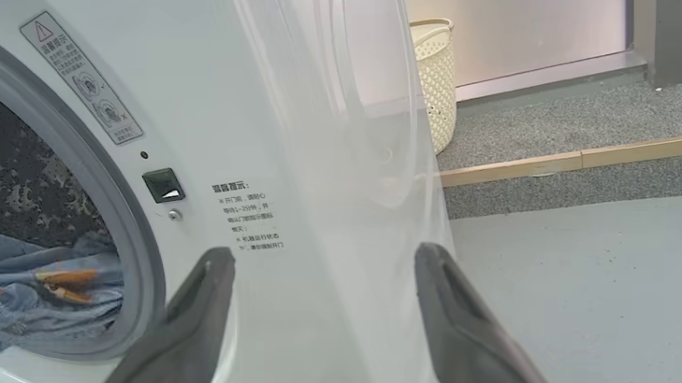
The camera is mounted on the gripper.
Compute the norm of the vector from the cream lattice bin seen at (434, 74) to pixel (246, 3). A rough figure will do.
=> 723 millimetres
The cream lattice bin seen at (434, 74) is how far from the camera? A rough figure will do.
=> 886 millimetres
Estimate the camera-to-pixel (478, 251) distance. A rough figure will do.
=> 877 millimetres
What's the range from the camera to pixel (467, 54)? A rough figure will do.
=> 1144 millimetres
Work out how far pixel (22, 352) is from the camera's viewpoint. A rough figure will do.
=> 466 millimetres
